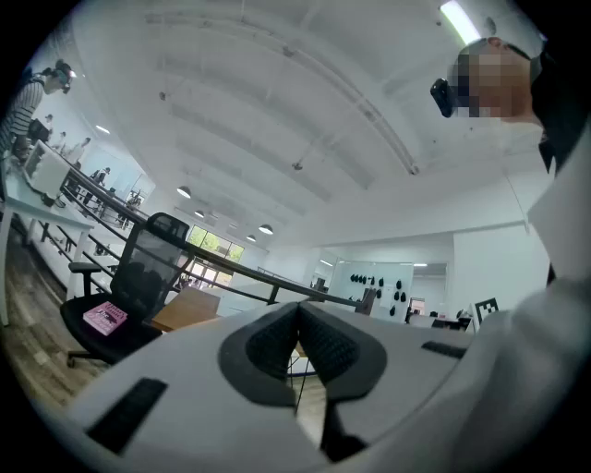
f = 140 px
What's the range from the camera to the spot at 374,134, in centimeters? Close to 190.5 centimeters.
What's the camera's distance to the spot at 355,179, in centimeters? It's roughly 289.3 centimeters from the lens.
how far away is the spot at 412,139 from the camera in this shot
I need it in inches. 59.3 inches from the camera.
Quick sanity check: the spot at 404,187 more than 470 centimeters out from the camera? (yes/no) No
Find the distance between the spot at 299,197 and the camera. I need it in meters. Roughly 4.539 meters.
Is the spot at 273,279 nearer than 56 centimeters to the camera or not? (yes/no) No
